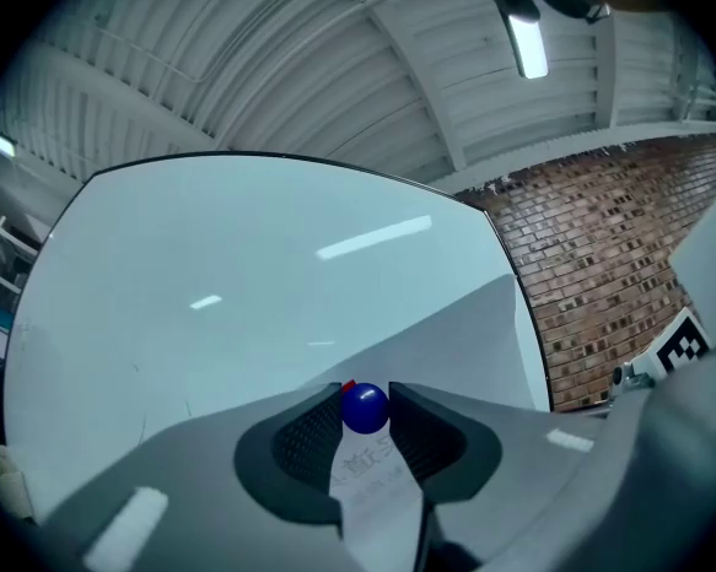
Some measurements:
depth of the blue ball
[cm] Round it.
9 cm
What's the z-distance of the point at column 425, row 420 from the camera? [cm] Round it.
6 cm
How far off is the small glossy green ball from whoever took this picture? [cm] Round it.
I don't see any small glossy green ball in this image.
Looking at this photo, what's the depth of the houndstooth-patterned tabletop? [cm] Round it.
This photo doesn't show any houndstooth-patterned tabletop.
Need depth of the point at column 335, row 426 from the camera. [cm] Round it.
9 cm
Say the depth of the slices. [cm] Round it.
I can't find the slices in this picture.
